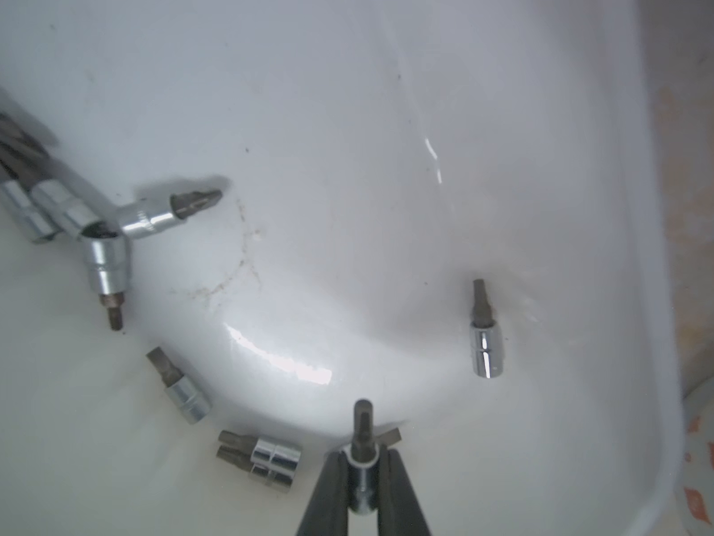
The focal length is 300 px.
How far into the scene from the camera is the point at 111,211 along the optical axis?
112 mm

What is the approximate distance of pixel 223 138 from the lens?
10.6cm

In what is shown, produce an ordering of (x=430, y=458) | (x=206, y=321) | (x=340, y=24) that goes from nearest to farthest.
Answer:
(x=340, y=24) → (x=206, y=321) → (x=430, y=458)

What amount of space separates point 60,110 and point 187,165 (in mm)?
41

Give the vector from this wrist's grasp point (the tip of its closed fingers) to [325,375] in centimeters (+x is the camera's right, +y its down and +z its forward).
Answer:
(-1.6, -1.0, 4.0)

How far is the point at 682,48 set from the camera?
10.3 centimetres

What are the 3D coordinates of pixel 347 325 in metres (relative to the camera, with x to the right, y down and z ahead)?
(-0.004, 0.023, 0.126)

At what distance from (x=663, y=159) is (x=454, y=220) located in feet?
0.266

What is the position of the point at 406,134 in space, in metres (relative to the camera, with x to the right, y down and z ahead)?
(0.017, -0.043, 0.105)

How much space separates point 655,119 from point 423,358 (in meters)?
0.119

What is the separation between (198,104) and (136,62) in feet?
0.066

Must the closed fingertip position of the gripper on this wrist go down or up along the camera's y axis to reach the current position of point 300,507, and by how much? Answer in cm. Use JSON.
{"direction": "down", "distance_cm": 6.4}

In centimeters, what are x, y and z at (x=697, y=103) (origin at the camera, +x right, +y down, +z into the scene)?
(12.2, -5.5, 10.8)

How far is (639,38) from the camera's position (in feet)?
0.332

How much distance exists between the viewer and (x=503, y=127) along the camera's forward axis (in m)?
0.104

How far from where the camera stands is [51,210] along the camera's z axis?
0.354ft

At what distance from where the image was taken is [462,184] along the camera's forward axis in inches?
4.33

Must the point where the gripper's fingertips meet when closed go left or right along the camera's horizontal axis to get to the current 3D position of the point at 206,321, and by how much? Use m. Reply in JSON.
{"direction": "left", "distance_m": 0.064}

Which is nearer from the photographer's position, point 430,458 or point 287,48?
point 287,48

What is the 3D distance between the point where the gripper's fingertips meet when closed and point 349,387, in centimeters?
4.3

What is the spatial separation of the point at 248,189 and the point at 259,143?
0.050 feet

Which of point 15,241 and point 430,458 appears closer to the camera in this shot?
point 15,241

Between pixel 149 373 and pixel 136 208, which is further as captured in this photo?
pixel 149 373

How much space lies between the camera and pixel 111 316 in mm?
119

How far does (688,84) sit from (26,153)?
226 millimetres

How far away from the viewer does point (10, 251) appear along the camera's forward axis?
0.378 ft

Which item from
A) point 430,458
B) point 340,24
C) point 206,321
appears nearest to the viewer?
point 340,24
